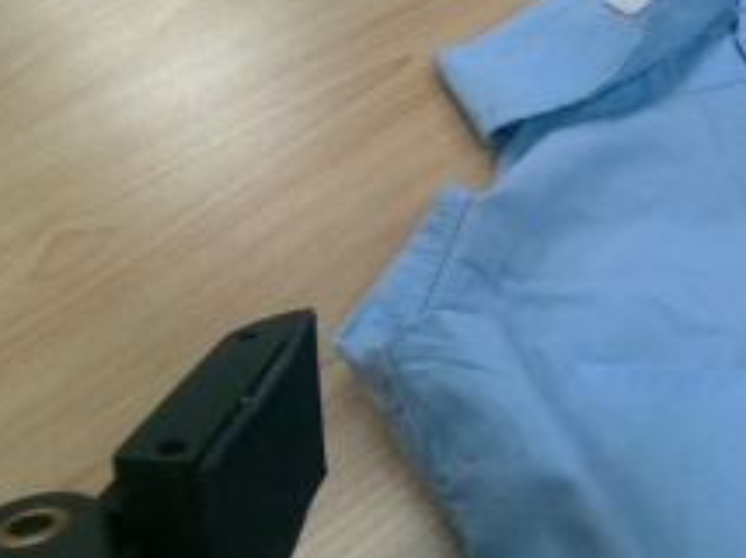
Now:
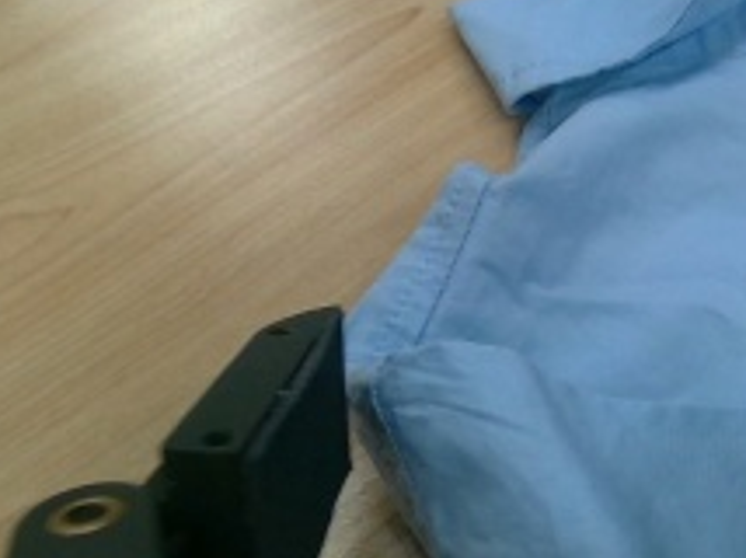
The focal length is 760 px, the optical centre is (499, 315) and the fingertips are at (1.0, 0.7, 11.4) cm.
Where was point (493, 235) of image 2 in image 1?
[475, 239]
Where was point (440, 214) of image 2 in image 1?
[431, 223]
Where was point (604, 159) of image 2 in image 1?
[565, 178]
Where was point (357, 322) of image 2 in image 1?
[363, 312]
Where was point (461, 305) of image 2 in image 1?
[450, 295]
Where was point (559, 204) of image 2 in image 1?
[529, 214]
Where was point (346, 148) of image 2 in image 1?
[349, 174]
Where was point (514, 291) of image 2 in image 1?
[493, 284]
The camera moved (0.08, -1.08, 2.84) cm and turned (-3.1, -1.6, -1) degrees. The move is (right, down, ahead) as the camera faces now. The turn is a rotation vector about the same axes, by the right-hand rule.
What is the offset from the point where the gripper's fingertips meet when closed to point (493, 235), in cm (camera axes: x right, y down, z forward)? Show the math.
Same point in image 1: (475, 239)
Lens distortion: small
Without the rotation = (475, 239) rotated by (3.1, 1.6, 1) degrees = (498, 197)
Shift in y = 197 - 235 = -38 px
Pixels from centre = 197 - 315 = -118 px
Depth = (focal length × move down - pixels from centre × move ahead) / shift = (760 × (-1.08) - (-118) × 2.84) / (-38) = (-820.8 - (-335.12)) / (-38) = -485.68 / (-38) = 12.8 cm
Right of the camera = (x - centre x) × depth / focal length = (493 - 499) × 12.8 / 760 = -0.1 cm
Down from the camera = (y - centre y) × depth / focal length = (235 - 315) × 12.8 / 760 = -1.3 cm
From the fingertips = (right, down, depth) - fingertips = (-0.1, -1.3, 12.8) - (1.0, 0.7, 11.4) = (-1.1, -2.0, 1.4) cm
Between the fingers? no
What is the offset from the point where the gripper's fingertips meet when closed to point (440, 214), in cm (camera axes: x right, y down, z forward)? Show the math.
Same point in image 1: (431, 223)
Lens distortion: small
Without the rotation = (431, 223) rotated by (3.1, 1.6, 1) degrees = (454, 180)
Shift in y = 180 - 214 = -34 px
Pixels from centre = 180 - 315 = -135 px
Depth = (focal length × move down - pixels from centre × move ahead) / shift = (760 × (-1.08) - (-135) × 2.84) / (-34) = (-820.8 - (-383.4)) / (-34) = -437.4 / (-34) = 12.9 cm
Right of the camera = (x - centre x) × depth / focal length = (440 - 499) × 12.9 / 760 = -1.0 cm
Down from the camera = (y - centre y) × depth / focal length = (214 - 315) × 12.9 / 760 = -1.7 cm
From the fingertips = (right, down, depth) - fingertips = (-1.0, -1.7, 12.9) - (1.0, 0.7, 11.4) = (-2.0, -2.4, 1.5) cm
Between the fingers? no
